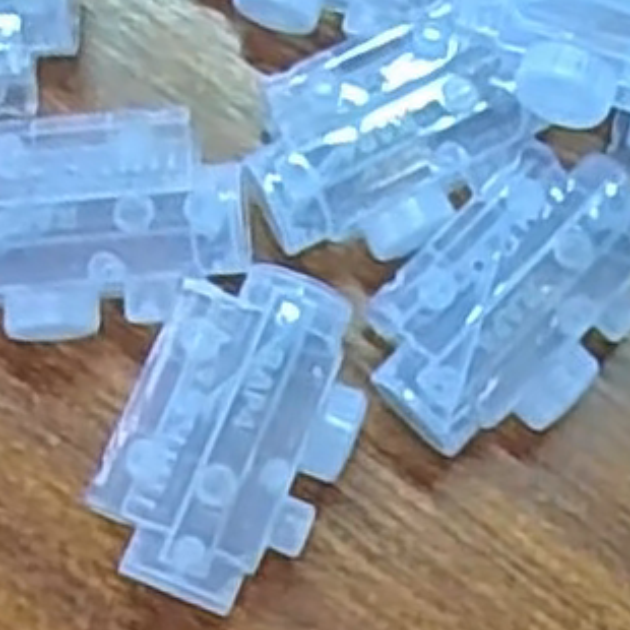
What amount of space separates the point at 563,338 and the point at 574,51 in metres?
0.060

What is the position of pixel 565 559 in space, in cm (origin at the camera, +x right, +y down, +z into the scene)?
(5.5, 5.3, 31.4)

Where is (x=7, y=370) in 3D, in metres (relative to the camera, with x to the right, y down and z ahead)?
(-0.068, 0.012, 0.322)

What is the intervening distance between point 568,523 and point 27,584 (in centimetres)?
11.8

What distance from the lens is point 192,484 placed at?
290 mm

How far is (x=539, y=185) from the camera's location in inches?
11.96

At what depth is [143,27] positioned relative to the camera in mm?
342

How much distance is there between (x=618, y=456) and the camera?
318mm

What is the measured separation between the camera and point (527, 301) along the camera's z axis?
0.979ft

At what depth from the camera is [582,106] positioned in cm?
28.8

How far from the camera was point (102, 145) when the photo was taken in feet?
1.001

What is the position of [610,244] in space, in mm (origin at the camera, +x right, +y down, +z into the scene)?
(62, -15, 300)

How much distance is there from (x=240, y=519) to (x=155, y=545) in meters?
0.018

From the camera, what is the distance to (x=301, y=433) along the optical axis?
0.971 feet

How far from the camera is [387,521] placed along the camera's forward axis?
315 mm

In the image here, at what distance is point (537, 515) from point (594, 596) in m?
0.021
